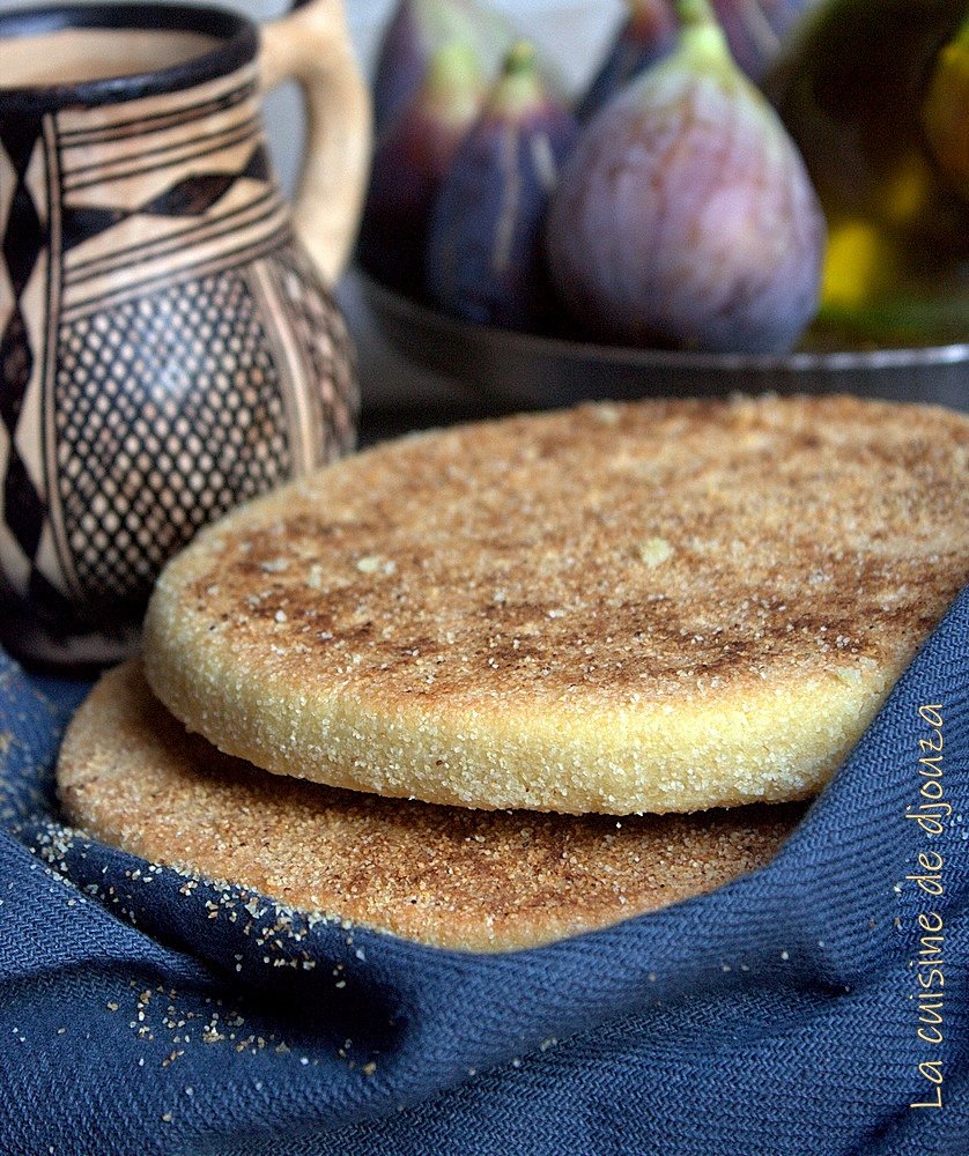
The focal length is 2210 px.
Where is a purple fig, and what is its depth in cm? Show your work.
Position in the image: (501, 202)
Opposite edges: (475, 320), (531, 45)
Span in pixels = sqrt((531 - 475)^2 + (320 - 45)^2) = 281 px
Real span: about 5.8 cm
Distance from the camera = focal length * real span / span in pixels = 2210 * 5.8 / 281 = 45.6 cm
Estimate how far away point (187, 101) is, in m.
0.369
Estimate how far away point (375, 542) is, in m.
0.352
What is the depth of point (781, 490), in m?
0.356
